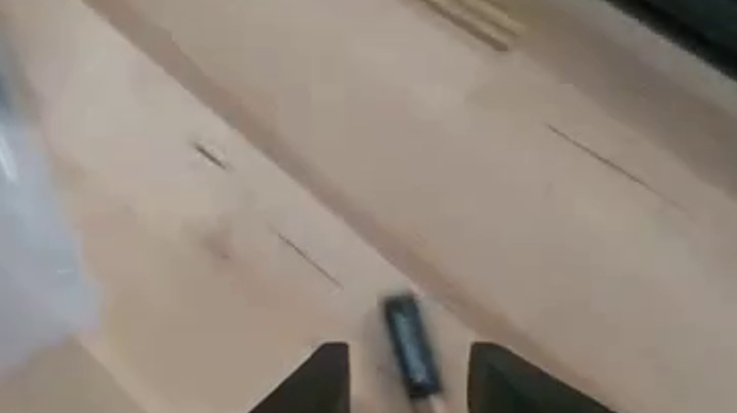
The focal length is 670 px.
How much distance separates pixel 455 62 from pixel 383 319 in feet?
0.259

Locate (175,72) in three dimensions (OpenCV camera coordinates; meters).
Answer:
(-0.065, -0.045, 0.227)

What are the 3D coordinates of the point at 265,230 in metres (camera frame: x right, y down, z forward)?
(-0.032, 0.008, 0.207)

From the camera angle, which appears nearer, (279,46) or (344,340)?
(344,340)

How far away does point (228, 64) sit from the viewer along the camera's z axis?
8.73 inches

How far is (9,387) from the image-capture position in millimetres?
222

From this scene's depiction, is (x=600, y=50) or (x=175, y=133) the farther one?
(x=175, y=133)

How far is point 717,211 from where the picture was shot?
17.4 centimetres

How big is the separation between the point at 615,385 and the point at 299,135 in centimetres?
11.7

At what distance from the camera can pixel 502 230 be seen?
188 millimetres

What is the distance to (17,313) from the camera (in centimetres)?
22.6

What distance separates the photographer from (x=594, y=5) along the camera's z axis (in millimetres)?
193

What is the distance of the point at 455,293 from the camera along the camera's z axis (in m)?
0.188

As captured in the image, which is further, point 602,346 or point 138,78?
point 138,78

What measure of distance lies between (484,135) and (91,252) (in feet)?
0.443

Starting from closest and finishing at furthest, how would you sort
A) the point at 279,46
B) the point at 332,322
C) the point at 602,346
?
the point at 602,346 → the point at 332,322 → the point at 279,46

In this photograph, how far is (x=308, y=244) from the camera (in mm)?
203

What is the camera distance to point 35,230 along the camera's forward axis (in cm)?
23.1

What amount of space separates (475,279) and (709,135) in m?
0.072

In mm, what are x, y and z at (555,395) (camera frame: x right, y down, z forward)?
(23, 24, 82)

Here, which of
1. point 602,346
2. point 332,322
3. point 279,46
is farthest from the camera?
point 279,46

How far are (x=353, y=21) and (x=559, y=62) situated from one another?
0.064 meters

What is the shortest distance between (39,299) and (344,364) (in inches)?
6.71
